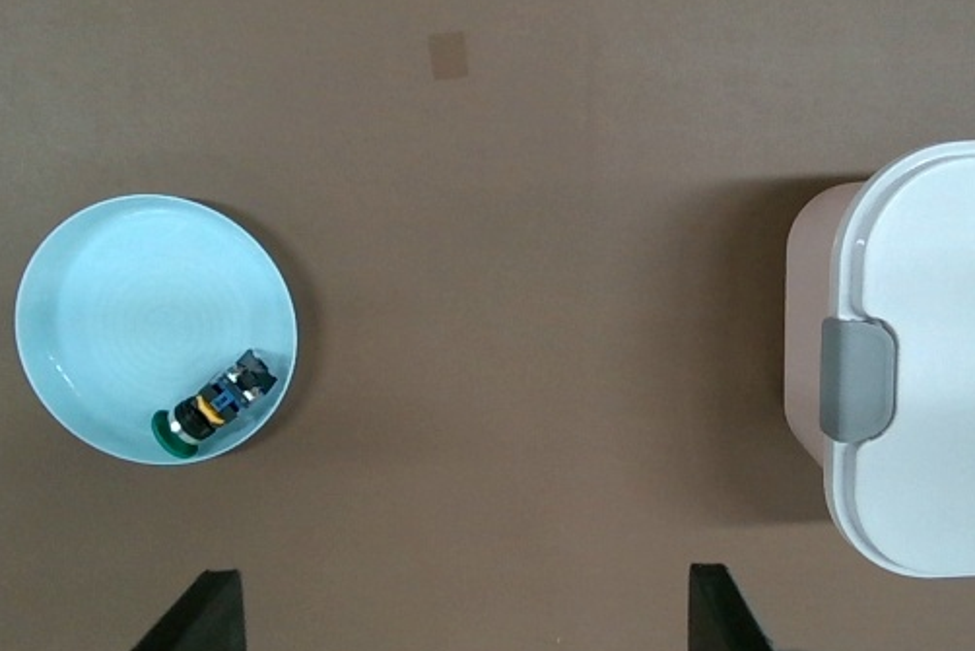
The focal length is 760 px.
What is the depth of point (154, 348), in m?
0.517
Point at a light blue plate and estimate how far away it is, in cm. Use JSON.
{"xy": [148, 292], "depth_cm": 51.2}
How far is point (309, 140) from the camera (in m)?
0.502
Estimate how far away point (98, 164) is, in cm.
49.8
